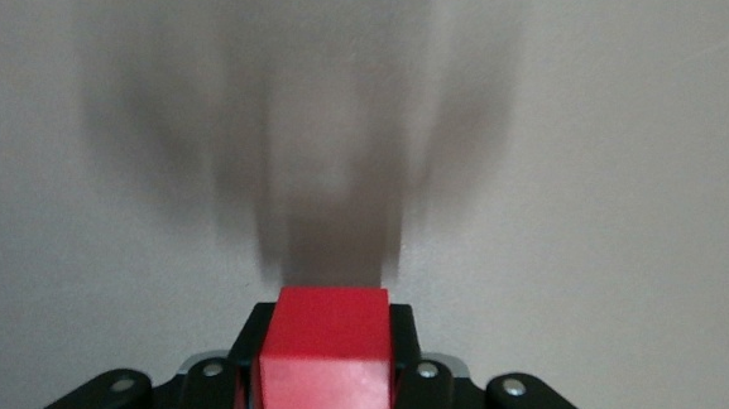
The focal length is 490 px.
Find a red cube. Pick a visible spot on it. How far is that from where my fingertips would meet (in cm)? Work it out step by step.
Where the fingertips would meet: pixel (333, 353), depth ≈ 16.4 cm
Red cube: pixel (325, 359), depth ≈ 12.1 cm
Ahead = object depth - fingertip depth = 12.1 - 16.4 = -4.3 cm
Right of the fingertips ≈ 0.1 cm
Down from the fingertips ≈ -1.5 cm
Total distance = √(ahead² + right² + down²) = √((-4.3)² + 0.1² + (-1.5)²) = 4.6 cm
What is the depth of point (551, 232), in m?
0.17
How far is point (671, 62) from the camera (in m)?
0.16
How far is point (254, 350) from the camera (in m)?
0.13
